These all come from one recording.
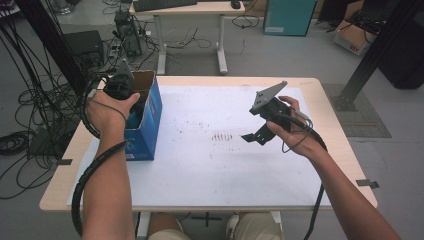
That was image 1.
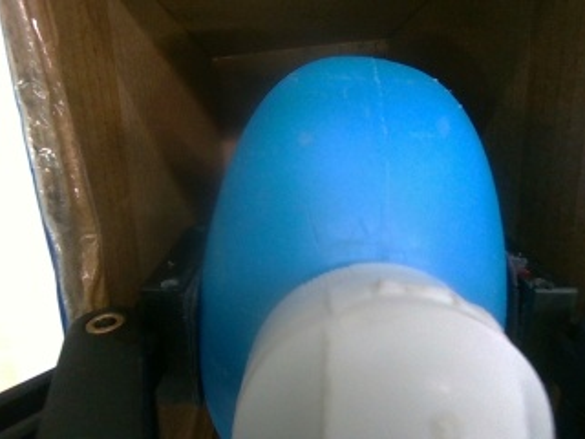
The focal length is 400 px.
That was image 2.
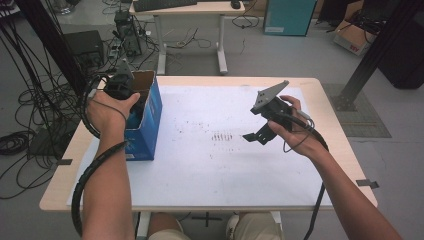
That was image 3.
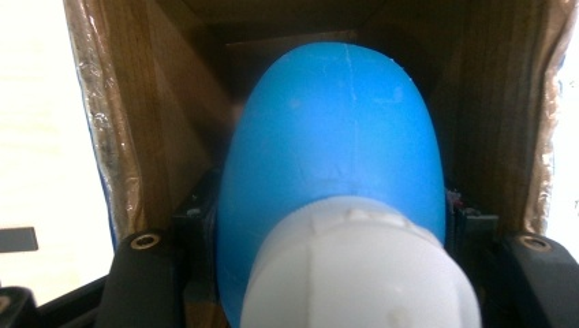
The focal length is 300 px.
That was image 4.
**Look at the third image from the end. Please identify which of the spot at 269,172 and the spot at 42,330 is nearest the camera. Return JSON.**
{"answer": "spot at 269,172"}

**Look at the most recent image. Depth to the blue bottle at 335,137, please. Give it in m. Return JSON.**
{"answer_m": 0.074}

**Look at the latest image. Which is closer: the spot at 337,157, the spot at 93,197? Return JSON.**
{"answer": "spot at 337,157"}

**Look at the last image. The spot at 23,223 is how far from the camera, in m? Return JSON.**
{"answer_m": 0.248}

